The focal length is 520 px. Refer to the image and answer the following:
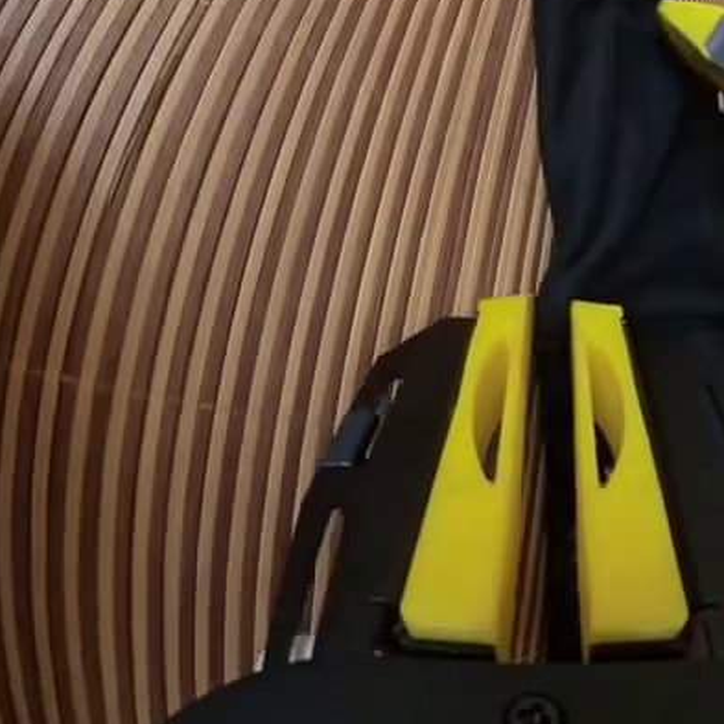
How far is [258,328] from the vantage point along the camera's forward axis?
0.449ft

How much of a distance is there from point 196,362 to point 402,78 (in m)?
0.101

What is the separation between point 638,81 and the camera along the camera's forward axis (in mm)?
184

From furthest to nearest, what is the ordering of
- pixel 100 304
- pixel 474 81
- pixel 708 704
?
pixel 474 81 → pixel 100 304 → pixel 708 704

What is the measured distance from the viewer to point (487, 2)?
16.0cm

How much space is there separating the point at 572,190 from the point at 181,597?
182 mm

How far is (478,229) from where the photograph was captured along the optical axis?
16.7 centimetres

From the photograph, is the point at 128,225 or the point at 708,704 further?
the point at 128,225

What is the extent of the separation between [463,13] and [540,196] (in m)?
0.074

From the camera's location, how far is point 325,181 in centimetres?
14.1

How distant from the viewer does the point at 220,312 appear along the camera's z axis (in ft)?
0.433

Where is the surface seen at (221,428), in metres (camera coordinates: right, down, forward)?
(-0.036, 0.017, 0.134)

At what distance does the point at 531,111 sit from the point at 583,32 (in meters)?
0.046

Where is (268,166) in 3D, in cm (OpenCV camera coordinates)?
(-2.7, -4.9, 13.3)

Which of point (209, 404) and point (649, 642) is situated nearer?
point (649, 642)

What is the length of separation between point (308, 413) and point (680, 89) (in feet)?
0.715

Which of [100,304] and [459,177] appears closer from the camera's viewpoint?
[100,304]

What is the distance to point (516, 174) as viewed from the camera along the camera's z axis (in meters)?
0.175

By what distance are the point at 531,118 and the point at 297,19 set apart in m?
0.097

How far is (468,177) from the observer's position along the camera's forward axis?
163 mm

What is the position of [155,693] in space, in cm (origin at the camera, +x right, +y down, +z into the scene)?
(-6.2, 8.6, 12.4)

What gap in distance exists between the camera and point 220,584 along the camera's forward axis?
134 mm

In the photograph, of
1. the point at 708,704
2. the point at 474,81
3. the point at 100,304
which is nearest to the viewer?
the point at 708,704
